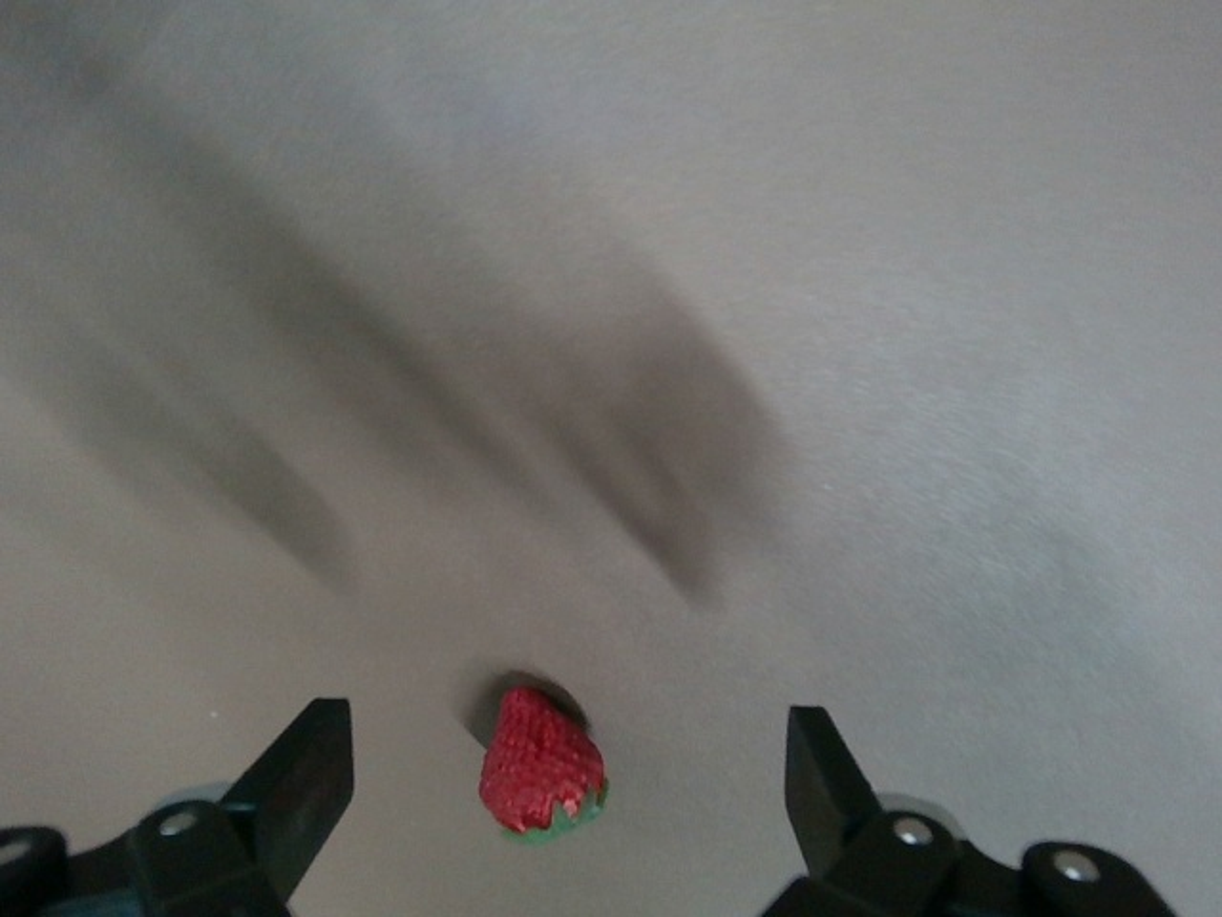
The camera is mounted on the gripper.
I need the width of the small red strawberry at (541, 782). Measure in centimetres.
3.3 cm
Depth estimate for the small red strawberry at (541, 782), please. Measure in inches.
7.3 in
